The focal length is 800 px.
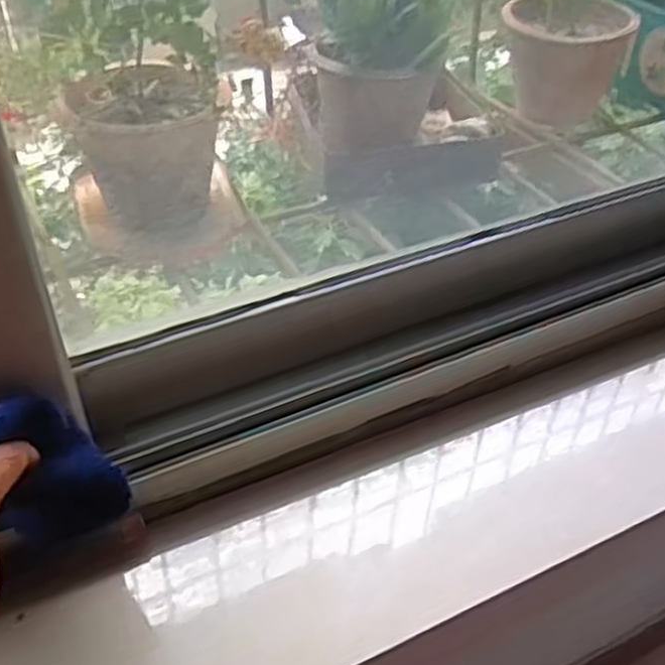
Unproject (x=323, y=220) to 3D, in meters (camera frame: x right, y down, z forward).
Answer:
(-0.010, -0.133, 0.942)

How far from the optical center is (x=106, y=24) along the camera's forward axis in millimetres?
792

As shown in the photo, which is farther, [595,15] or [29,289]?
[595,15]

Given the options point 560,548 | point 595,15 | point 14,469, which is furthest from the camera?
point 595,15

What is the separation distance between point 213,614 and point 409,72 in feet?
2.131

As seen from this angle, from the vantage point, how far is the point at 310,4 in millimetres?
944

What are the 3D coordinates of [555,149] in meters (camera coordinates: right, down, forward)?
(0.301, -0.246, 1.065)

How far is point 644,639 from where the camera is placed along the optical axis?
1272 millimetres

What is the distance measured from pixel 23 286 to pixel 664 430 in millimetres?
436

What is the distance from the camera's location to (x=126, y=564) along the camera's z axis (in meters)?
0.480

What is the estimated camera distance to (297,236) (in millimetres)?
954

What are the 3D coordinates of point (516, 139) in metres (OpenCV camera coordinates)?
(0.261, -0.273, 1.122)

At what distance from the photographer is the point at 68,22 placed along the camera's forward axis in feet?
2.543

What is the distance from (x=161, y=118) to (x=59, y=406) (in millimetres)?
521

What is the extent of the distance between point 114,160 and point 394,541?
543 millimetres

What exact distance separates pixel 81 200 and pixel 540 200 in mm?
546

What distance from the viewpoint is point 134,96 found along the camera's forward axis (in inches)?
34.36

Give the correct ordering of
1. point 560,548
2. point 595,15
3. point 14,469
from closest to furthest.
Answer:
point 14,469, point 560,548, point 595,15

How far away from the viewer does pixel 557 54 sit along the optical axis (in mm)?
995

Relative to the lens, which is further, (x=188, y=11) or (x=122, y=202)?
(x=122, y=202)

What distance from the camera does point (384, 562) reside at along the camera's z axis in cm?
50.0

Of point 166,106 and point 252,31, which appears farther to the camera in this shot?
point 166,106
